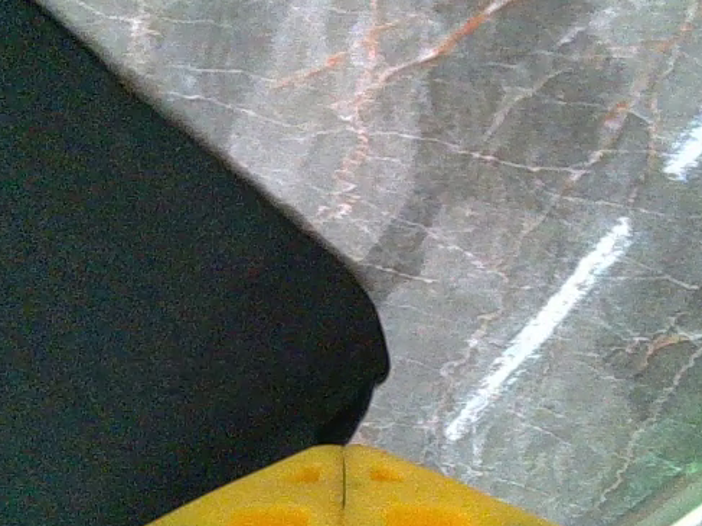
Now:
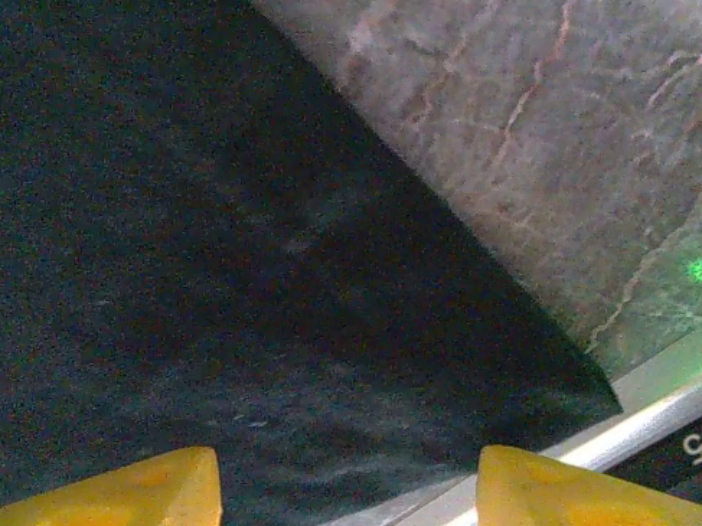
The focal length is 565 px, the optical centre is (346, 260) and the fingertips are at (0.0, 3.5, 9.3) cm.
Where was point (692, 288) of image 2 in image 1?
[668, 451]
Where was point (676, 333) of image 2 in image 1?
[668, 476]
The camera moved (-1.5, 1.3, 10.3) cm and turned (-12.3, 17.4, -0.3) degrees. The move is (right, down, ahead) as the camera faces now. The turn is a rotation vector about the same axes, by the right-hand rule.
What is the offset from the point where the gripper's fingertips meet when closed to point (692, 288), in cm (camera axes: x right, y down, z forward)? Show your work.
In image 1: (668, 451)
Lens distortion: small
With the camera's turn undone = (668, 451) rotated by (12.3, -17.4, 0.3) degrees = (459, 310)
Shift in x = 459 - 692 = -233 px
Pixels from centre = 459 - 346 = 113 px
Depth = (focal length * move right - pixels from centre * move ahead) / shift = (565 * (-1.5) - 113 * 10.3) / (-233) = (-847.5 - 1163.9) / (-233) = -2011.4 / (-233) = 8.6 cm
Right of the camera = (x - centre x) * depth / focal length = (692 - 346) * 8.6 / 565 = 5.3 cm
Down from the camera = (y - centre y) * depth / focal length = (288 - 260) * 8.6 / 565 = 0.4 cm
From the fingertips = (right, down, depth) - fingertips = (5.3, 0.4, 8.6) - (0.0, 3.5, 9.3) = (5.3, -3.1, -0.7) cm
If I closed now, would that point be between the fingertips? no
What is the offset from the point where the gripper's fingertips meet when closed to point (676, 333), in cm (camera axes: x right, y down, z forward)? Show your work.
In image 1: (668, 476)
Lens distortion: small
With the camera's turn undone = (668, 476) rotated by (12.3, -17.4, 0.3) degrees = (458, 331)
Shift in x = 458 - 676 = -218 px
Pixels from centre = 458 - 346 = 112 px
Depth = (focal length * move right - pixels from centre * move ahead) / shift = (565 * (-1.5) - 112 * 10.3) / (-218) = (-847.5 - 1153.6) / (-218) = -2001.1 / (-218) = 9.2 cm
Right of the camera = (x - centre x) * depth / focal length = (676 - 346) * 9.2 / 565 = 5.4 cm
Down from the camera = (y - centre y) * depth / focal length = (333 - 260) * 9.2 / 565 = 1.2 cm
From the fingertips = (right, down, depth) - fingertips = (5.4, 1.2, 9.2) - (0.0, 3.5, 9.3) = (5.4, -2.3, -0.1) cm
If I closed now, would that point be between the fingertips? no
